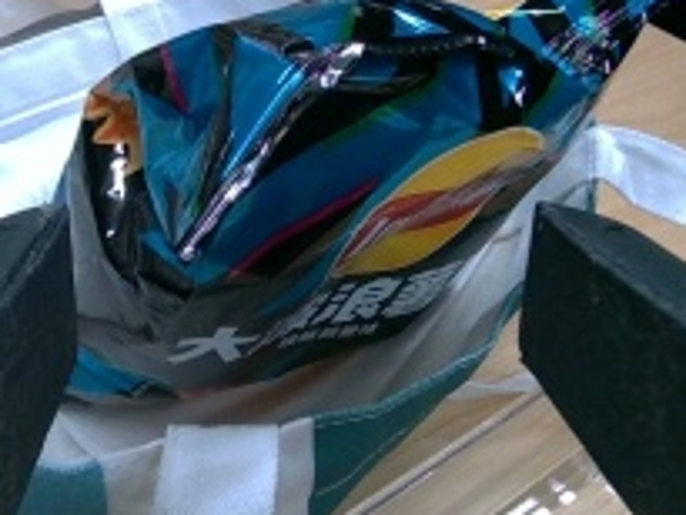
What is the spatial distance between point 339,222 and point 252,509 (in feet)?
0.20

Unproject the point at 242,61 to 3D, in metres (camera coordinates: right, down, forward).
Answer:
(-0.021, -0.040, 0.147)

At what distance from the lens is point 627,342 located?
87 mm

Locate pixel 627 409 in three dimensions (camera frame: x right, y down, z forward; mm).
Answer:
(31, 17, 88)

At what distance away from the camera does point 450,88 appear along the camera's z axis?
0.16 metres

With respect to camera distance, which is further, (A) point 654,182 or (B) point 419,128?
(A) point 654,182

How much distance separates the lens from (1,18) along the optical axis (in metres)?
0.41

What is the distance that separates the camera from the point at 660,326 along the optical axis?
0.08 meters

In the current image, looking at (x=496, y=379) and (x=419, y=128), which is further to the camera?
(x=496, y=379)

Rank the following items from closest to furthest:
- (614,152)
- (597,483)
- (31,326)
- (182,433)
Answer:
(31,326), (182,433), (614,152), (597,483)

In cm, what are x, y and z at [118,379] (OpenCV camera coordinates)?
(-6.0, 3.2, 18.8)

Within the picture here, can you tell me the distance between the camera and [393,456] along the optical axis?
285mm

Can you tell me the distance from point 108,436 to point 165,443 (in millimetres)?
59

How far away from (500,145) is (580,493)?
17.0 cm

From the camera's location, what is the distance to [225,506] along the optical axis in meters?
0.14

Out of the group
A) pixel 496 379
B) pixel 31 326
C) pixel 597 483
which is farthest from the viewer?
pixel 496 379

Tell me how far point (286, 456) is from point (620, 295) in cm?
9.3

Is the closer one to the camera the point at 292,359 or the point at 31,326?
the point at 31,326

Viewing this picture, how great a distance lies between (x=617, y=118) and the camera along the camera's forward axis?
0.49m

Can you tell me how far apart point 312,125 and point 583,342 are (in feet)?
0.24

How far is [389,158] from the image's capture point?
0.519 ft

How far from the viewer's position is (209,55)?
6.14 inches

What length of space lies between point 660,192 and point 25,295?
0.23 m
